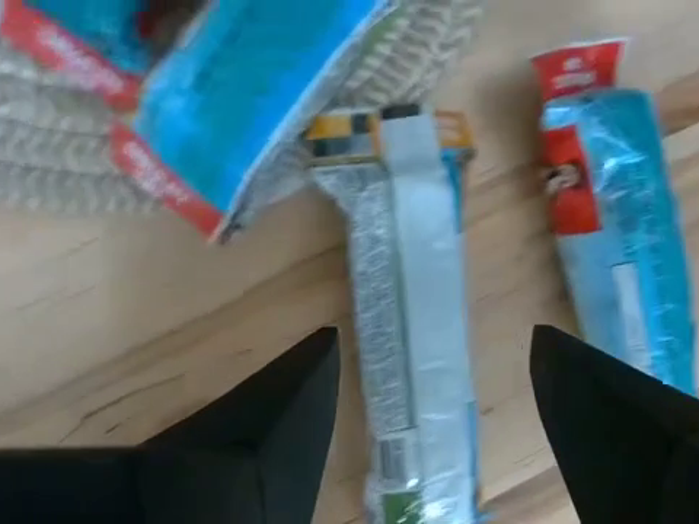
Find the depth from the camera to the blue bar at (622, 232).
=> approximately 0.116 metres
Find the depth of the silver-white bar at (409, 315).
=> approximately 0.114 metres
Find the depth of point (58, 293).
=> approximately 0.126 metres
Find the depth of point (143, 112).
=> approximately 0.101 metres
